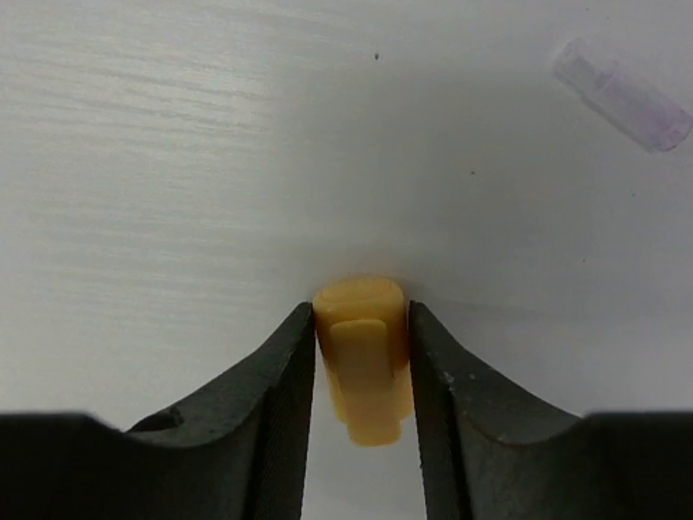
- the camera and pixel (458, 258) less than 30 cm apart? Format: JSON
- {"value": true}
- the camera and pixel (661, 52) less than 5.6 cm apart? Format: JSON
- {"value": false}
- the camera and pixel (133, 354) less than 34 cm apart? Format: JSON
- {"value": true}
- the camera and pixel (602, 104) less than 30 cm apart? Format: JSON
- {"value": true}
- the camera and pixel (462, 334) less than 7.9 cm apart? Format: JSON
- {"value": false}
